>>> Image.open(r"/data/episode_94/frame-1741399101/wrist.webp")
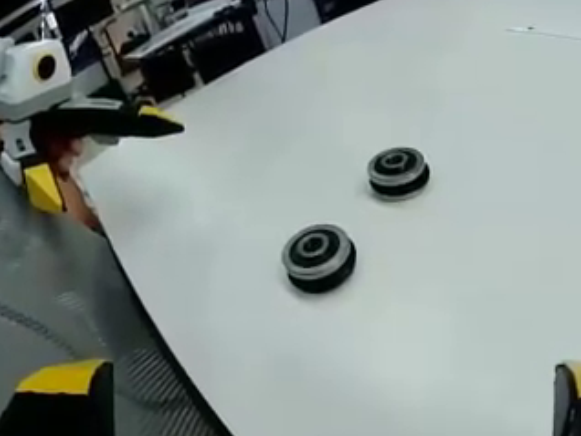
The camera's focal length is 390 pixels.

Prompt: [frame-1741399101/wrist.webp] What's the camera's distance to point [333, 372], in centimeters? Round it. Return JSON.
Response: {"value_cm": 18}

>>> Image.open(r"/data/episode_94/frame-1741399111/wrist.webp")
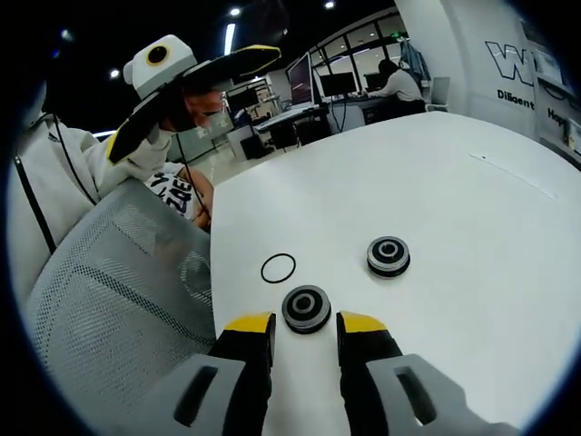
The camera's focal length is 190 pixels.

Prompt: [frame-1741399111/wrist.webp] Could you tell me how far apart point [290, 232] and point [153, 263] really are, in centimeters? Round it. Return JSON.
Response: {"value_cm": 20}

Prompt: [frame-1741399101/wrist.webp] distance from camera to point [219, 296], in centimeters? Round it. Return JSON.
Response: {"value_cm": 25}

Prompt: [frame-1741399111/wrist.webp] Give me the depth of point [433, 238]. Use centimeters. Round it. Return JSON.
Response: {"value_cm": 18}

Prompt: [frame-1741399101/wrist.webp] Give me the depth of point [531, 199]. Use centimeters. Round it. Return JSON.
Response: {"value_cm": 21}

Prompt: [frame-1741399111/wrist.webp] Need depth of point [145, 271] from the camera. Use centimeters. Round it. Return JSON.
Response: {"value_cm": 18}

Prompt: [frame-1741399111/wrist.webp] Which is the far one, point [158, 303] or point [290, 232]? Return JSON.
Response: {"value": "point [290, 232]"}

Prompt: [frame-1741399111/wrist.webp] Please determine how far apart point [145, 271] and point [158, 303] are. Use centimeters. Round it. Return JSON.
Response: {"value_cm": 5}

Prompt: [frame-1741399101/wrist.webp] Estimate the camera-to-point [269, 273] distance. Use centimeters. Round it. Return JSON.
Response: {"value_cm": 25}

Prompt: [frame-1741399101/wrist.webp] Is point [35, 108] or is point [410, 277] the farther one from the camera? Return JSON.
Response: {"value": "point [35, 108]"}

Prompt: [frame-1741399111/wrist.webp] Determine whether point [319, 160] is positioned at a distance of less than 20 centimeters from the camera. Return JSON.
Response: {"value": false}

